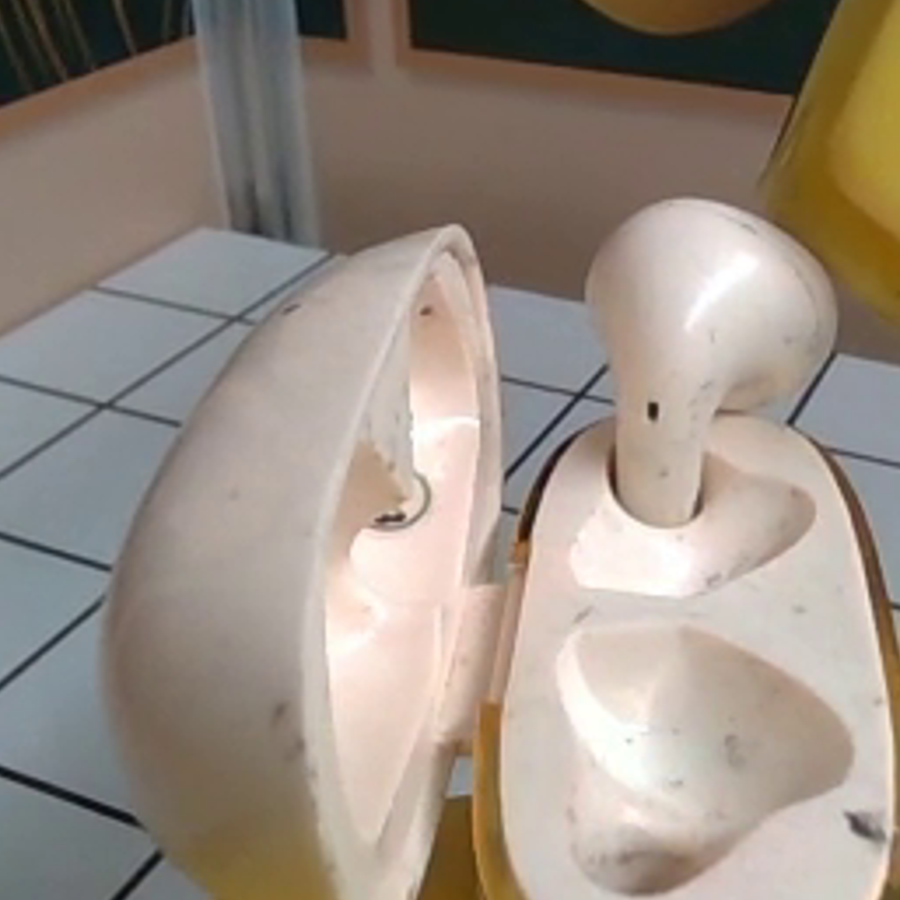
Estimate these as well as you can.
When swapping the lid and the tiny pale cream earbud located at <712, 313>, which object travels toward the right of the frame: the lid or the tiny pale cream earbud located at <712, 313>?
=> the lid
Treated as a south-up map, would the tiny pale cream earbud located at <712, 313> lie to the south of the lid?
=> yes
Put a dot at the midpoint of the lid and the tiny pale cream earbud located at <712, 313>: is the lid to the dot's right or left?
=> left
